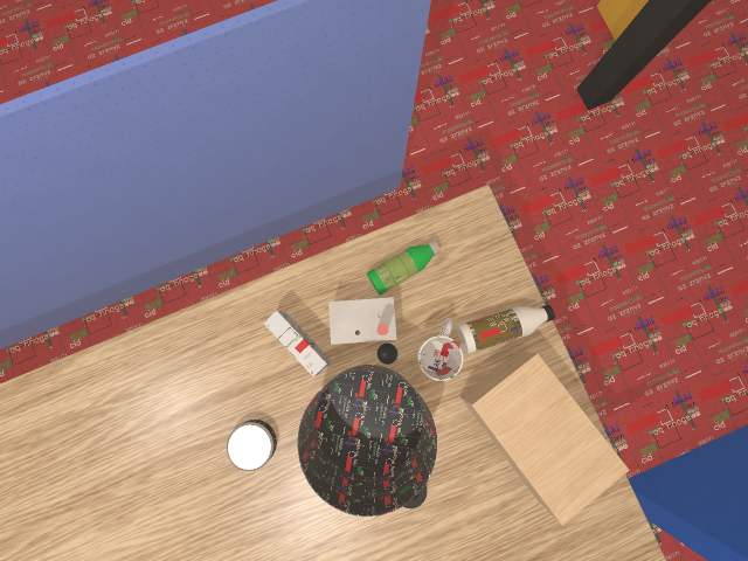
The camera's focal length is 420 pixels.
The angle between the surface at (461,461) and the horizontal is 0°.
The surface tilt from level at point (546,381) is 0°.
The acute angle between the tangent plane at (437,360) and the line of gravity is 90°.
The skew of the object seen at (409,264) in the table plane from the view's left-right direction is 31°.
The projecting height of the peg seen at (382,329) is 6.7 centimeters.
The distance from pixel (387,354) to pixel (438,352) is 10.5 centimeters.
